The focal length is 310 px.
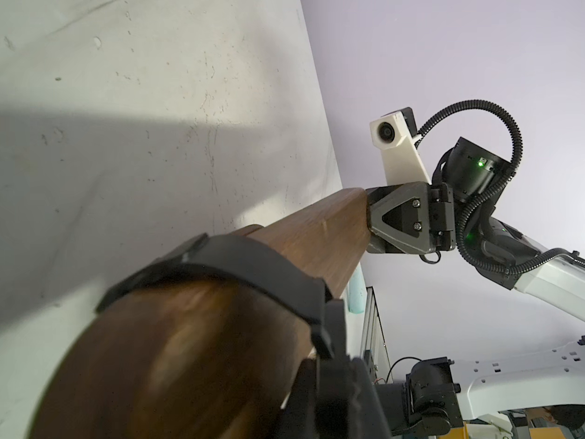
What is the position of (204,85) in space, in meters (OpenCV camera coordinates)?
(-0.065, -0.095, 0.244)

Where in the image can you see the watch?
(243,263)

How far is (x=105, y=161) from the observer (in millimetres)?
158

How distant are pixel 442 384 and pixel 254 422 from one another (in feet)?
1.582

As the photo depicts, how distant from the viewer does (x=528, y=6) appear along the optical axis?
0.547 m

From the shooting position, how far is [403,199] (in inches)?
11.04

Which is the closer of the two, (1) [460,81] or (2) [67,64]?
(2) [67,64]

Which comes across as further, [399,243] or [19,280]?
[399,243]

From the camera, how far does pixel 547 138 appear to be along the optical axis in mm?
597

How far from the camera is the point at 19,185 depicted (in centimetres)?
12.5

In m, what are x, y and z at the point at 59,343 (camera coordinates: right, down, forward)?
(-0.083, 0.042, 0.130)

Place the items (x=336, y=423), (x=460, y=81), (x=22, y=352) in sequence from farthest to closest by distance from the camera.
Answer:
(x=460, y=81) > (x=22, y=352) > (x=336, y=423)

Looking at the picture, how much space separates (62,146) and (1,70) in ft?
0.095

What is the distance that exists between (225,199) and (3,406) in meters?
0.153

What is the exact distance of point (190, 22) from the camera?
0.785 ft

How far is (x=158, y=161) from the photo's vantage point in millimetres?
188

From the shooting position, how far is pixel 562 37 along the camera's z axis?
0.542 m

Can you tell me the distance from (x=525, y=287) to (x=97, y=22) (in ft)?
1.541
